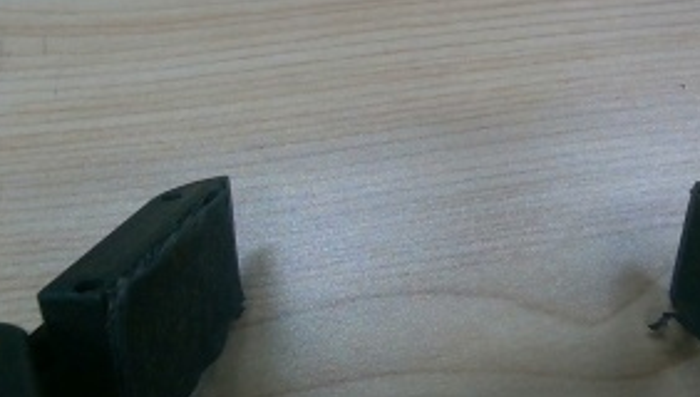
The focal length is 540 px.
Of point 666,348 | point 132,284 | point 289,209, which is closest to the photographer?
point 132,284

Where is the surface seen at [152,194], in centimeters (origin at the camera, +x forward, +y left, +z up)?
(11.8, 4.1, 0.1)

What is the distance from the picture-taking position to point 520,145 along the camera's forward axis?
0.115 m

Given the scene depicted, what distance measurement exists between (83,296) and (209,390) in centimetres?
4.6

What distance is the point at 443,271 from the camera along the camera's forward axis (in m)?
0.105

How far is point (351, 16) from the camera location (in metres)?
0.135

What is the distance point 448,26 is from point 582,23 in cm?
3.3

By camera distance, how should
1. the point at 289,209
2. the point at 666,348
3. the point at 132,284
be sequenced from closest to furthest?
the point at 132,284
the point at 666,348
the point at 289,209

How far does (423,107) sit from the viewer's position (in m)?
0.122

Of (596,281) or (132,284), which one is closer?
(132,284)

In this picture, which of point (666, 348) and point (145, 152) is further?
point (145, 152)

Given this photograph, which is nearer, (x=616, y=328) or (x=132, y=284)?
(x=132, y=284)

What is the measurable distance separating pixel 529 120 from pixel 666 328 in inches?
2.02

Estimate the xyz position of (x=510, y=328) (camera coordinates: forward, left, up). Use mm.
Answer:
(99, -30, -25)

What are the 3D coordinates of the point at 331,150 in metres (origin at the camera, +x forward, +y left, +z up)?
(0.119, 0.004, 0.011)

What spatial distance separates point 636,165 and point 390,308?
0.061 metres

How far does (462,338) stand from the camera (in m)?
0.099

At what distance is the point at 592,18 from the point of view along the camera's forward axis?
0.420 ft

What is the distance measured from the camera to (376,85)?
0.412ft

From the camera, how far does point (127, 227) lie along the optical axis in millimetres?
77

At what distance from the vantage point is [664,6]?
0.418 feet

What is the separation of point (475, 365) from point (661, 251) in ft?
0.145

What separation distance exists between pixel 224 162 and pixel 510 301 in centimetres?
6.7
